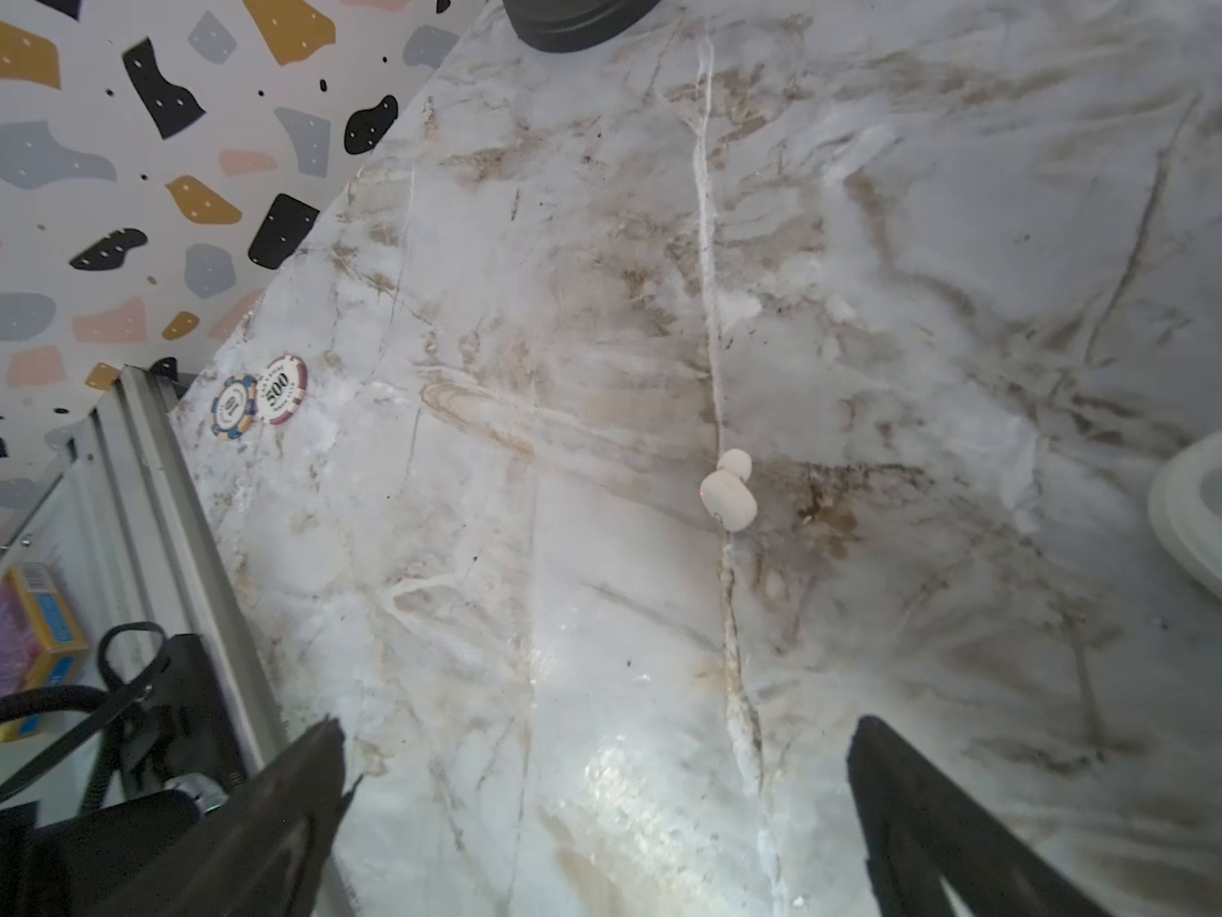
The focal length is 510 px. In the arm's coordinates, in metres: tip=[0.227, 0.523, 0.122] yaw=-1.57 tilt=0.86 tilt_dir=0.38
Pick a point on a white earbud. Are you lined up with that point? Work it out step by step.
White earbud: at (728, 498)
Spot straight below the gripper: (708, 695)
Offset right in the picture ~ 0.014 m
Offset up in the picture ~ 0.062 m
Picture right, in the arm's axes = (cos(yaw), sin(yaw)) = (cos(-1.57), sin(-1.57)) = (0.001, -1.000)
Picture up, in the arm's axes = (-sin(yaw), cos(yaw)) = (1.000, 0.001)
Move = offset right * picture right + offset up * picture up = 0.014 * (0.001, -1.000) + 0.062 * (1.000, 0.001) = (0.062, -0.014) m
Target = tip + move = (0.227, 0.523) + (0.062, -0.014) = (0.289, 0.509) m
Distance to move = sqrt(0.062**2 + (-0.014)**2) = 0.064 m
Lined up (within 0.02 m)? 0.064 >= 0.02, so no
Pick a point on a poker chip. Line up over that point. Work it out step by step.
Poker chip: at (285, 377)
Spot straight below the gripper: (708, 695)
Offset right in the picture ~ -0.241 m
Offset up in the picture ~ 0.154 m
Picture right, in the arm's axes = (cos(yaw), sin(yaw)) = (cos(-1.57), sin(-1.57)) = (0.001, -1.000)
Picture up, in the arm's axes = (-sin(yaw), cos(yaw)) = (1.000, 0.001)
Move = offset right * picture right + offset up * picture up = -0.241 * (0.001, -1.000) + 0.154 * (1.000, 0.001) = (0.154, 0.241) m
Target = tip + move = (0.227, 0.523) + (0.154, 0.241) = (0.381, 0.764) m
Distance to move = sqrt(0.154**2 + 0.241**2) = 0.286 m
Lined up before the move (within 0.02 m)? 0.286 >= 0.02, so no
